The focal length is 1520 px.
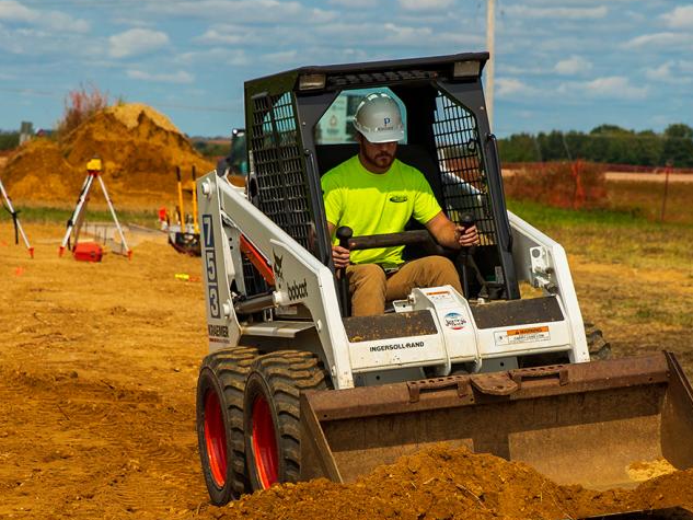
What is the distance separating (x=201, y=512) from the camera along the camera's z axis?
761 cm

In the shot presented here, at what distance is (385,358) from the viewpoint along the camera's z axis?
785 centimetres

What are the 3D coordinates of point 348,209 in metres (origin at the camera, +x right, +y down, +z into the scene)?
(0.01, -0.29, 8.79)

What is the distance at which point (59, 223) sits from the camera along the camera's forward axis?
3010 centimetres

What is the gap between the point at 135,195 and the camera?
1665 inches

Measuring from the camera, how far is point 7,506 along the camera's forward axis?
8978 millimetres

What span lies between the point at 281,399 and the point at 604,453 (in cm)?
174

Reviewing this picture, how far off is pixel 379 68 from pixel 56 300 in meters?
9.58

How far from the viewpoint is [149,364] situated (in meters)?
13.9

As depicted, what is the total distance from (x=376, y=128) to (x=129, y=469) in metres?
2.91

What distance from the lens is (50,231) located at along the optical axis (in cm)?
2748

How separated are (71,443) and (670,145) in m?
57.5

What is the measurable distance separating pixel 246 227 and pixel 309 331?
3.72 feet

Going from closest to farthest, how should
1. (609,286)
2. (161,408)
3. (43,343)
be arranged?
(161,408)
(43,343)
(609,286)

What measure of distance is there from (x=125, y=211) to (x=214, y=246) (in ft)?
90.3

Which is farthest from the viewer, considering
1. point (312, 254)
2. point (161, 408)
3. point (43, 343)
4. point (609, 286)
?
point (609, 286)

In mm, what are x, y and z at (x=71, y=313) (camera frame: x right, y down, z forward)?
(-3014, 588, 16590)

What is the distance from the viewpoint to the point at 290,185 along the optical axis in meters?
8.75

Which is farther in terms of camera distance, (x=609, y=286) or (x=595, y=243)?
(x=595, y=243)

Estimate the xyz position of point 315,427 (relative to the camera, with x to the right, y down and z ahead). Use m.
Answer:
(-0.15, 0.80, 7.28)

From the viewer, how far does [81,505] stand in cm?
897

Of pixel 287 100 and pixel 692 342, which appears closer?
pixel 287 100

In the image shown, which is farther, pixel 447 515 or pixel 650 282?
pixel 650 282
